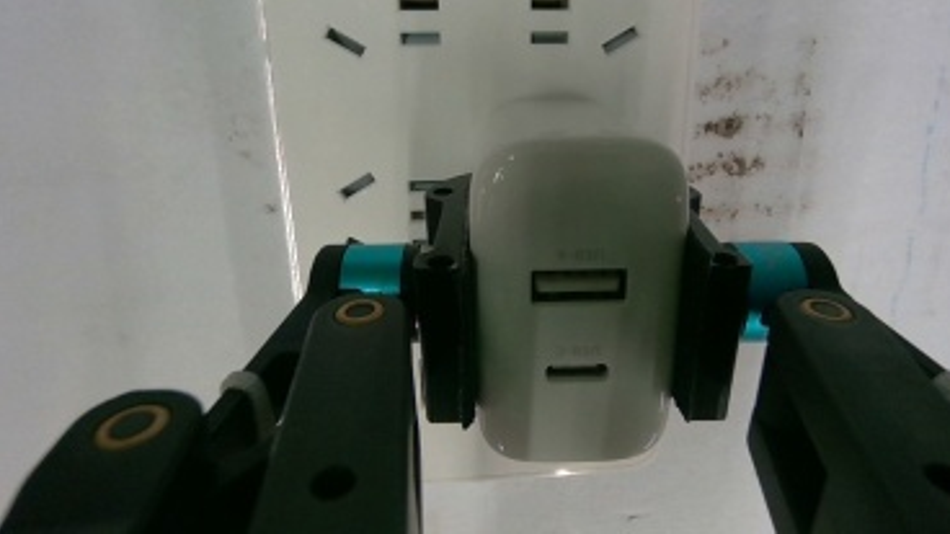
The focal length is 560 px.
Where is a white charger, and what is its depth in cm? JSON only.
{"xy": [576, 199], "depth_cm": 8.2}
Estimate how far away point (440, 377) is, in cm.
8.6
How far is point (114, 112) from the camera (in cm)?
13.4
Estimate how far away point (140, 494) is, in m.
0.047
